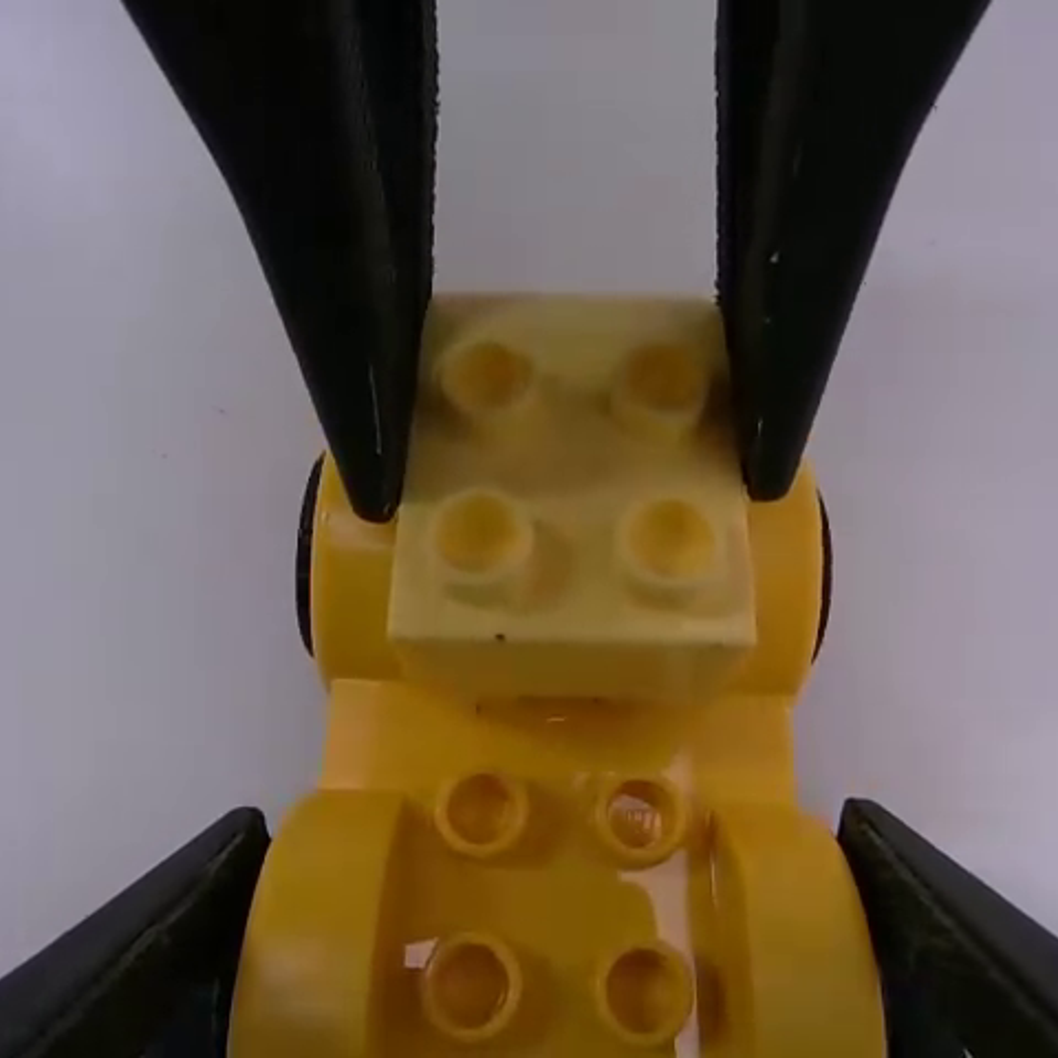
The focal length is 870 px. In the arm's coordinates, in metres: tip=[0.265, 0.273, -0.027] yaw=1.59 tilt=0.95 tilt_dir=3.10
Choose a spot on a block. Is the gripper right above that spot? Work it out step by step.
Block: pixel (574, 560)
Spot straight below the gripper: (555, 856)
Error right in the image ≈ 0.000 m
Error up in the image ≈ 0.022 m
Image right, in the arm's axes = (cos(yaw), sin(yaw)) = (cos(1.59), sin(1.59)) = (-0.019, 1.000)
Image up, in the arm's axes = (-sin(yaw), cos(yaw)) = (-1.000, -0.019)
Move = error right × image right + error up × image up = 0.000 × (-0.019, 1.000) + 0.022 × (-1.000, -0.019) = (-0.022, 0.000) m
New position = tip + move = (0.265, 0.273) + (-0.022, 0.000) = (0.243, 0.273) m
Distance to move = √((-0.022)² + 0.000²) = 0.022 m
Lined up (within 0.02 m)? 0.022 ≥ 0.02, so no
